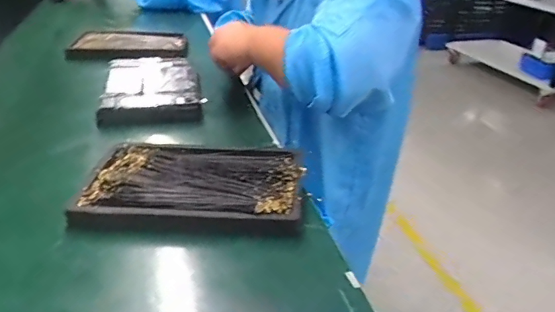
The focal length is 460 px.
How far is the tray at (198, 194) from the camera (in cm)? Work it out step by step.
Edges: (72, 198), (302, 205)
Physical size ≈ 26.5 cm
Size in pixels = √((302 - 72)² + (205 - 198)²) = 230 px
Distance from the camera = focal length · physical size / size in pixels = 460 · 26.5 / 230 = 53.0 cm
